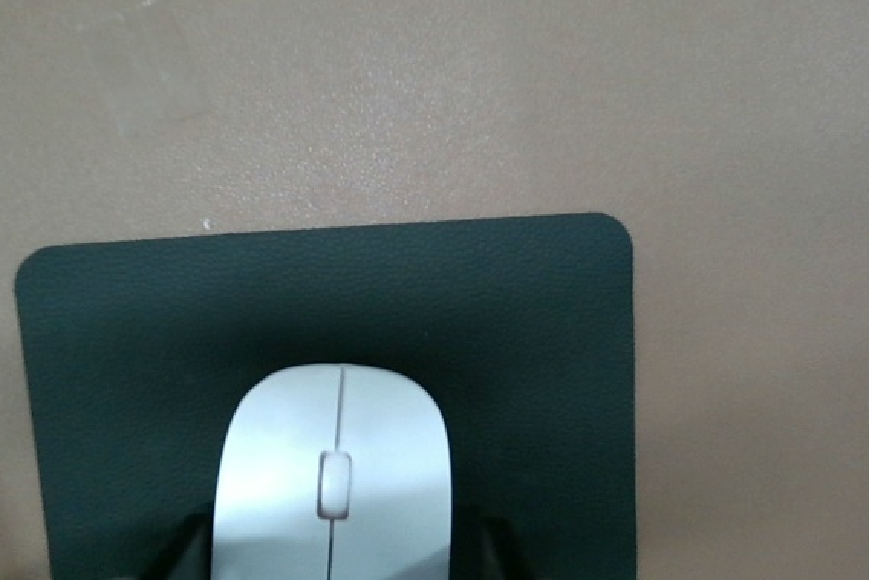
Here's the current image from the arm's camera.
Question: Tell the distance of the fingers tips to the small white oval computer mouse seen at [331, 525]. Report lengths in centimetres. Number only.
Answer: 2.7

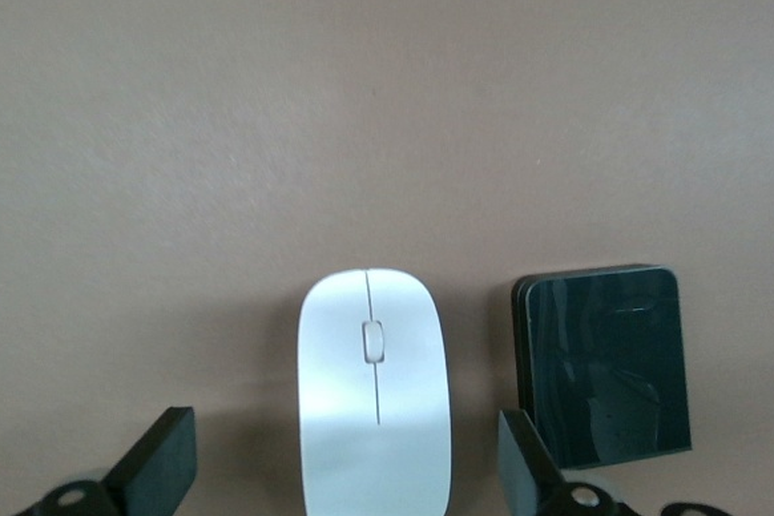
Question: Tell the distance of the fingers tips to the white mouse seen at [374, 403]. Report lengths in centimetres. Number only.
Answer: 3.6

